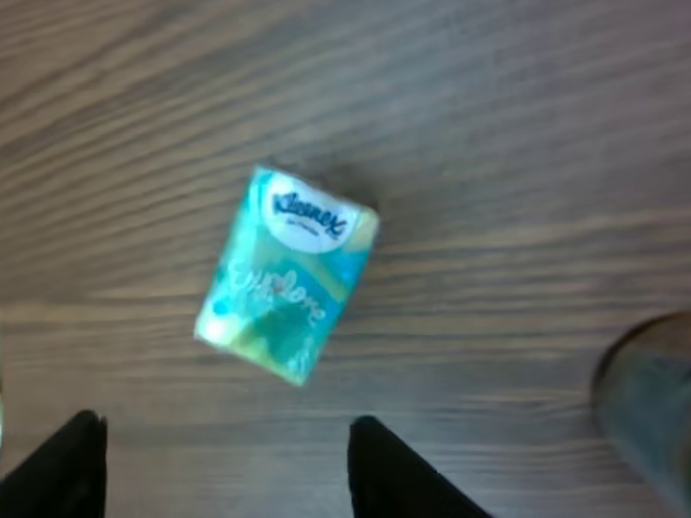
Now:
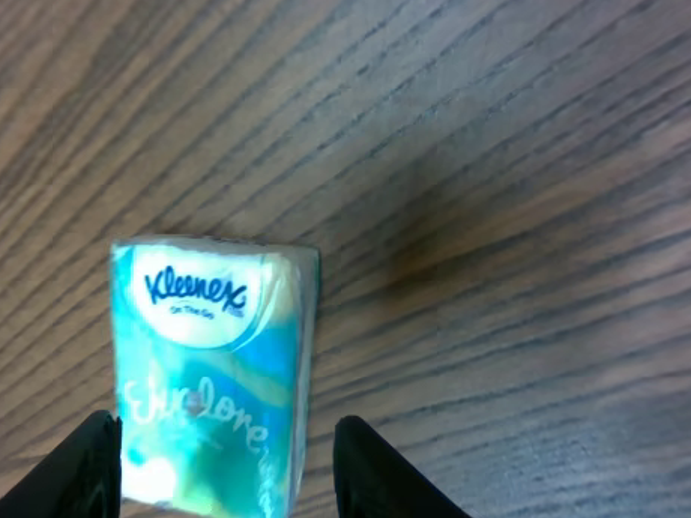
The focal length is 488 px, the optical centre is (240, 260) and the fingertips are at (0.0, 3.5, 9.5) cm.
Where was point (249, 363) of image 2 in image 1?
[329, 269]
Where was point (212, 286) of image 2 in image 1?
[325, 215]
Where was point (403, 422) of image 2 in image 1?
[388, 339]
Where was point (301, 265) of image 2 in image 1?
[379, 222]
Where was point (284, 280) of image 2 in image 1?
[371, 227]
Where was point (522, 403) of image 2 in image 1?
[462, 345]
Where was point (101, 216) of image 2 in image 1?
[228, 140]
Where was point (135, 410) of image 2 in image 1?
[234, 279]
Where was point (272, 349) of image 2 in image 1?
[347, 265]
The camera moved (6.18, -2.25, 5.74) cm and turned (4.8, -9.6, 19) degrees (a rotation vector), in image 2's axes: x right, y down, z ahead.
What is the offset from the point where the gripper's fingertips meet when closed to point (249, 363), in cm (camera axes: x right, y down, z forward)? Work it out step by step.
In image 1: (329, 269)
Lens distortion: small
Corrected for the turn = (329, 269) rotated by (-4.8, 9.6, -19) degrees = (421, 266)
Shift in x = 421 − 249 = 172 px
Pixels from centre = 421 − 240 = 181 px
Depth = (focal length × move right − pixels from centre × move ahead) / shift = (488 × 6.18 − 181 × 5.74) / 172 = (3015.84 − 1038.94) / 172 = 1976.9 / 172 = 11.5 cm
Right of the camera = (x − centre x) × depth / focal length = (249 − 240) × 11.5 / 488 = 0.2 cm
Down from the camera = (y − centre y) × depth / focal length = (363 − 260) × 11.5 / 488 = 2.4 cm
From the fingertips = (right, down, depth) − fingertips = (0.2, 2.4, 11.5) − (0.0, 3.5, 9.5) = (0.2, -1.1, 2.0) cm
Between the fingers? no
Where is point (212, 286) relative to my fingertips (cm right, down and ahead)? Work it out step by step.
In image 1: (325, 215)
Lens distortion: small
Corrected for the turn = (325, 215) rotated by (-4.8, 9.6, -19) degrees = (397, 214)
Shift in x = 397 − 212 = 185 px
Pixels from centre = 397 − 240 = 157 px
Depth = (focal length × move right − pixels from centre × move ahead) / shift = (488 × 6.18 − 157 × 5.74) / 185 = (3015.84 − 901.18) / 185 = 2114.66 / 185 = 11.4 cm
Right of the camera = (x − centre x) × depth / focal length = (212 − 240) × 11.4 / 488 = -0.7 cm
Down from the camera = (y − centre y) × depth / focal length = (286 − 260) × 11.4 / 488 = 0.6 cm
From the fingertips = (right, down, depth) − fingertips = (-0.7, 0.6, 11.4) − (0.0, 3.5, 9.5) = (-0.7, -2.9, 1.9) cm
Between the fingers? no
